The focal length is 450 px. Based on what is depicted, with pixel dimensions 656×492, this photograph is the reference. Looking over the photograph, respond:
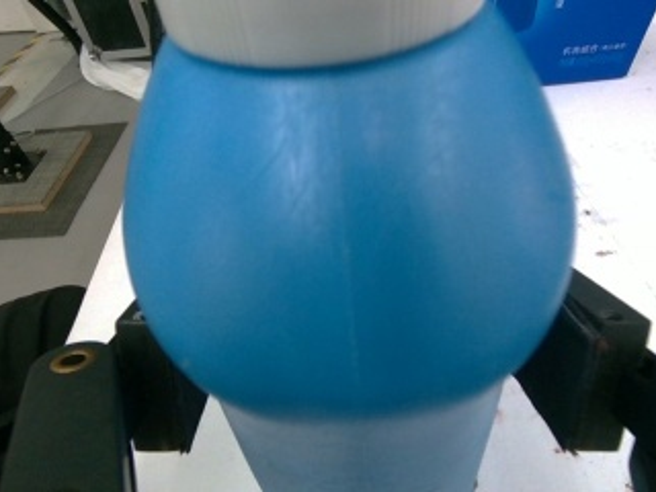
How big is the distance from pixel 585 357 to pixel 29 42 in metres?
3.068

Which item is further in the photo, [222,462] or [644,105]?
[644,105]

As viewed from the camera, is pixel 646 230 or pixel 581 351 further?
pixel 646 230

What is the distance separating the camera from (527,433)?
0.180 m

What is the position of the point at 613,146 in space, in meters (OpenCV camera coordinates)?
(0.190, -0.066, 0.300)

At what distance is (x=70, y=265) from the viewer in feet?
3.951

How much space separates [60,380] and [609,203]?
28.9 cm

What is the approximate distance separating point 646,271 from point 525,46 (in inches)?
7.73

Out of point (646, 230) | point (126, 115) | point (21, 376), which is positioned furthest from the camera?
point (126, 115)

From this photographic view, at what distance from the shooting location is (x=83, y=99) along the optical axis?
185.9cm

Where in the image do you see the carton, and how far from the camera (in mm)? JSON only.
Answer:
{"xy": [591, 39], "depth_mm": 335}

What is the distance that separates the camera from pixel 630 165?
28.5cm

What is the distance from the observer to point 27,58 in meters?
2.217

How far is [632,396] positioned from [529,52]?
0.337m

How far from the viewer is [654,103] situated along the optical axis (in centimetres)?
33.0

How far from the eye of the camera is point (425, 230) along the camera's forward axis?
0.045 meters

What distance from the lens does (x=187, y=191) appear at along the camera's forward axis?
0.156 feet

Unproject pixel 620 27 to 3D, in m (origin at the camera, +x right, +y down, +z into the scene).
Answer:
(0.214, -0.160, 0.329)
